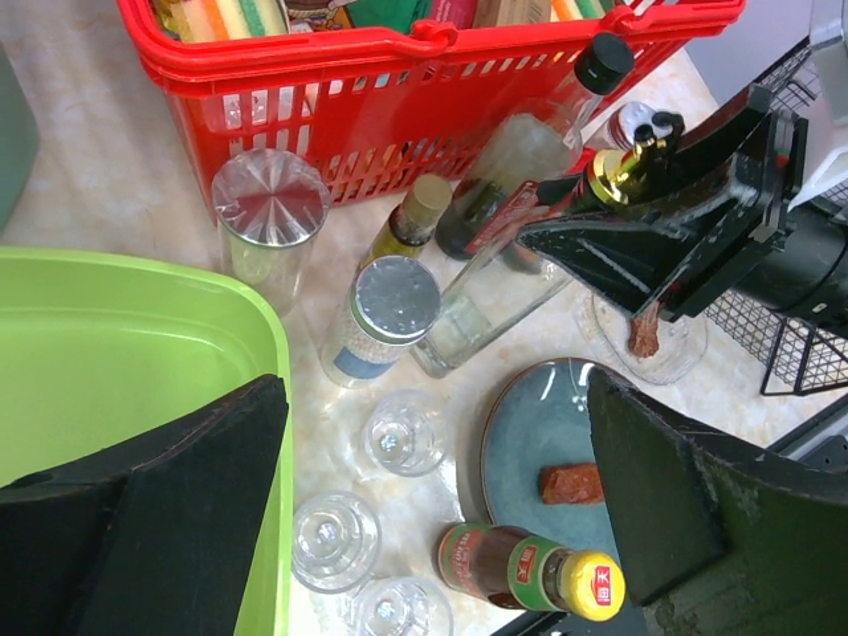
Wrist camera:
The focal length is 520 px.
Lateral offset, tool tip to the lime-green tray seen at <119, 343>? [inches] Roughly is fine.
Approximately 9 inches to the left.

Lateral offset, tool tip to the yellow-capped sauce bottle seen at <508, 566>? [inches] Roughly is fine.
Approximately 2 inches to the right.

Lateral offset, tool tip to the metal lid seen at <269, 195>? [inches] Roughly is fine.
Approximately 4 inches to the left.

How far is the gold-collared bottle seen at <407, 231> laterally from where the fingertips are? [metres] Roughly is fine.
Something like 0.02 metres to the left.

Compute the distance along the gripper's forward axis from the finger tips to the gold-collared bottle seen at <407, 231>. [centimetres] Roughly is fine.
About 21 centimetres, forward only.

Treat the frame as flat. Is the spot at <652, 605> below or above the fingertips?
In the frame, the spot at <652, 605> is below the fingertips.

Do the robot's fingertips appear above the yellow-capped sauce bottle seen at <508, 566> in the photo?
Yes.

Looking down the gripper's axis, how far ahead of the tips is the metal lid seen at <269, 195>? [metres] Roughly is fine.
0.18 metres along the approach axis.

